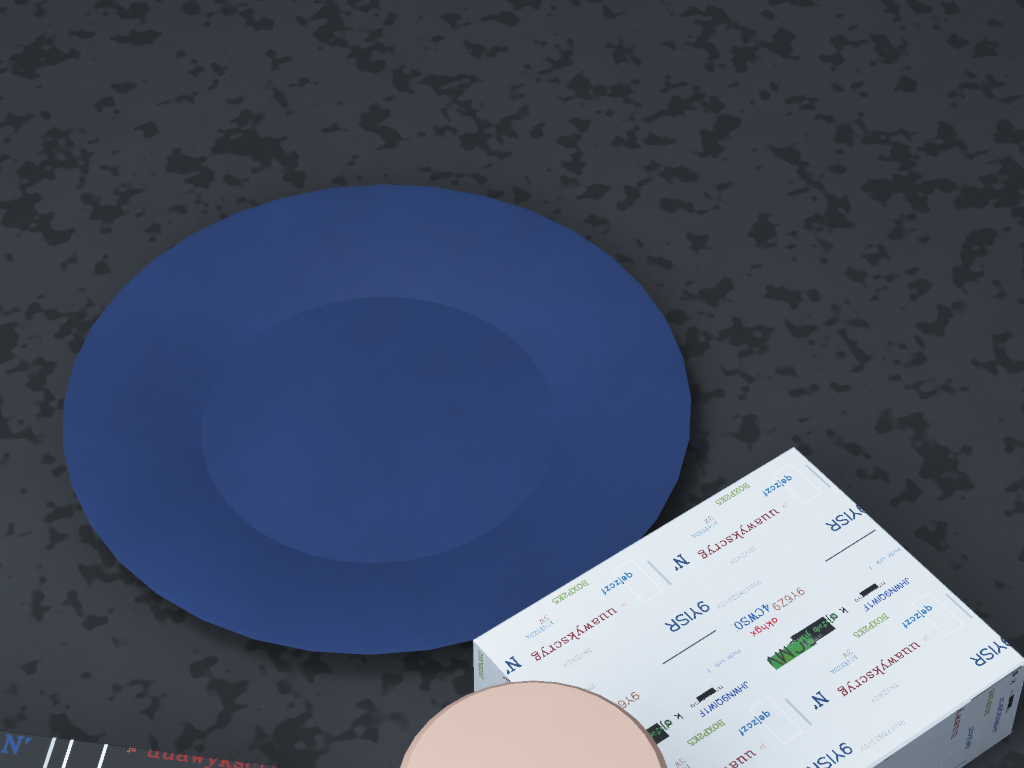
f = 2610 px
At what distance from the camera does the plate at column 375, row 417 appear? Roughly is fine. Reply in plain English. Somewhere near 86 centimetres.
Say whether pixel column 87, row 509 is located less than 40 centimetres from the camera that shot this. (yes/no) No.
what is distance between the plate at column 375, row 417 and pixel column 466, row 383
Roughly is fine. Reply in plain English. Somewhere around 3 centimetres.
